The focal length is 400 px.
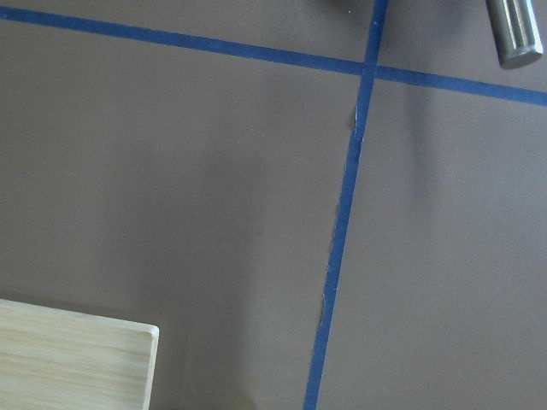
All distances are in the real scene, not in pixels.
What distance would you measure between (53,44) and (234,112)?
0.153 metres

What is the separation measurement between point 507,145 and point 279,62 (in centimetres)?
18.7

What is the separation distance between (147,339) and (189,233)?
0.286ft

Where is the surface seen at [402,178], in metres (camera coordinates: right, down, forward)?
(0.099, -0.020, 0.307)

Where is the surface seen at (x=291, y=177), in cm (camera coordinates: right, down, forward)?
(1.3, -2.1, 30.9)

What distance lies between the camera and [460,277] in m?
0.308

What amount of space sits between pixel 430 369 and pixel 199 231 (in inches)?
8.31

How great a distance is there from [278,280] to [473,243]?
15.5cm

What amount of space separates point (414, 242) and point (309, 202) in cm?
8.8

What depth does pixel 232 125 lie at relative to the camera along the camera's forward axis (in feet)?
1.013

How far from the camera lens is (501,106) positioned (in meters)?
0.304

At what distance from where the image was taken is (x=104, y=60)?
0.310 m

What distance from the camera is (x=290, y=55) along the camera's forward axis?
306 mm

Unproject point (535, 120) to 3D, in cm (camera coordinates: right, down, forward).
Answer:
(20.1, -6.5, 30.4)

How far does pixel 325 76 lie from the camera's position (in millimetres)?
306

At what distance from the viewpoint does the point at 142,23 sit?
309 millimetres

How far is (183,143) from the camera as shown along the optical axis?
1.017ft

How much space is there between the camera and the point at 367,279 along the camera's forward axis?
30.9 centimetres
